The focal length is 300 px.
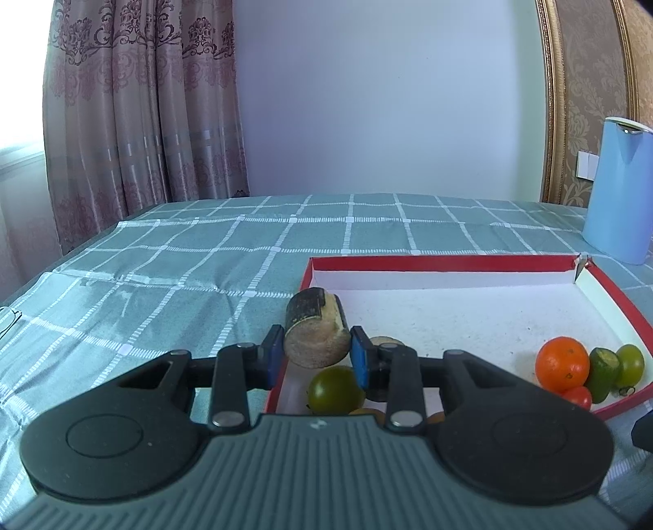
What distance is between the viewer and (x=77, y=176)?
2.161ft

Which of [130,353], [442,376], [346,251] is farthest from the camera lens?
[346,251]

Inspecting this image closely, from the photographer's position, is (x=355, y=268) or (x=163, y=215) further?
(x=163, y=215)

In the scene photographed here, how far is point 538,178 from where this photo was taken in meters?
0.852

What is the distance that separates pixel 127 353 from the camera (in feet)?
0.707

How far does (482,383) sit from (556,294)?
10.51 inches

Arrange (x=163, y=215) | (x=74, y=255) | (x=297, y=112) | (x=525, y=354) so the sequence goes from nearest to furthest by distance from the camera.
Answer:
(x=525, y=354) < (x=74, y=255) < (x=163, y=215) < (x=297, y=112)

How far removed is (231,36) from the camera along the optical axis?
3.391ft

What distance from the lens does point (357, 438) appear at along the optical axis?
0.182 feet

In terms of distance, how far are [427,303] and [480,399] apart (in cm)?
20.8

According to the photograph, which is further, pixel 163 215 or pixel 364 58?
pixel 364 58

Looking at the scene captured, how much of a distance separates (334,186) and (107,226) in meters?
0.852

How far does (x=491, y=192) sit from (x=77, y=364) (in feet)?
3.878

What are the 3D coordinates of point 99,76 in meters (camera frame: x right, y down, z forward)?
(-0.646, -0.537, 0.594)

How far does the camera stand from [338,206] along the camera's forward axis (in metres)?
0.555

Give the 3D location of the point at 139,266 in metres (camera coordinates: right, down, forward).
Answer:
(-0.246, 0.011, 0.366)

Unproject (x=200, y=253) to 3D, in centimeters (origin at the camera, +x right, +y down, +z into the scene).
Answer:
(-16.2, -0.8, 39.4)

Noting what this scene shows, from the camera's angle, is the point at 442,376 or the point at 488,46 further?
the point at 488,46

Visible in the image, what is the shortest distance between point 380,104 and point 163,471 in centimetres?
114.8

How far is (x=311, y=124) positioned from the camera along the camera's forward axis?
1117mm

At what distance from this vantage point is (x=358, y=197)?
1.975 ft

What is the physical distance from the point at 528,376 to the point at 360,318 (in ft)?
0.483

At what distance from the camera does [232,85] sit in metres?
1.133
